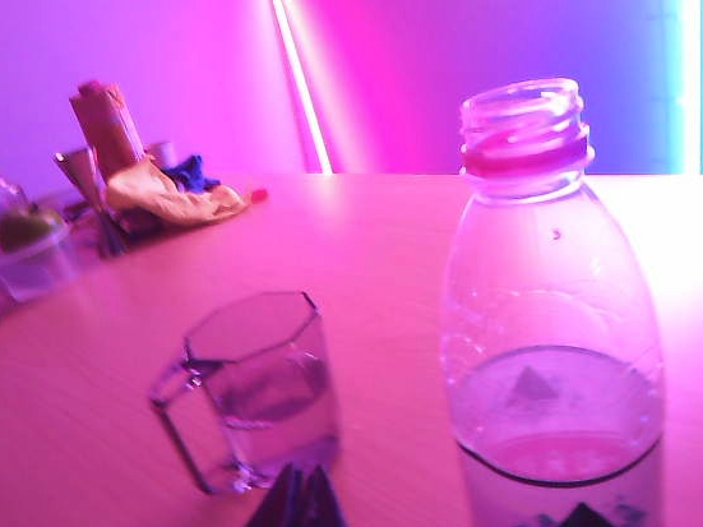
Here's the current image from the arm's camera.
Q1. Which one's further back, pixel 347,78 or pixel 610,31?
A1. Pixel 347,78 is the farther one.

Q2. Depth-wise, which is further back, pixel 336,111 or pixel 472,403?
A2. Pixel 336,111 is further away.

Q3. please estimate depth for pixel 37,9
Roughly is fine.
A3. Approximately 1.5m.

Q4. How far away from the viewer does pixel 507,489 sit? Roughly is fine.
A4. The depth is 0.2m.

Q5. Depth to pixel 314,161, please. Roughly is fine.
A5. About 2.6m.

